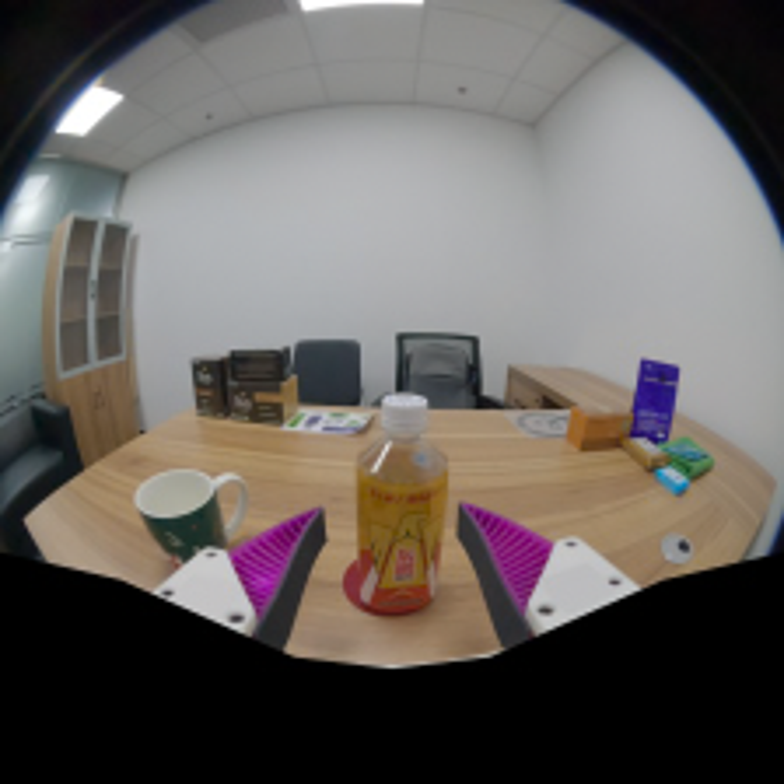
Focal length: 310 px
### From where this photo was taken, how far away is the red coaster? No need to be exact. Don't use digits.
Twenty-three centimetres.

### Looking at the bottle, how wide is it? No need to be exact. Don't use digits.
Five centimetres.

### The bottle vs the desk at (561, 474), which is nearer the lens?
The bottle.

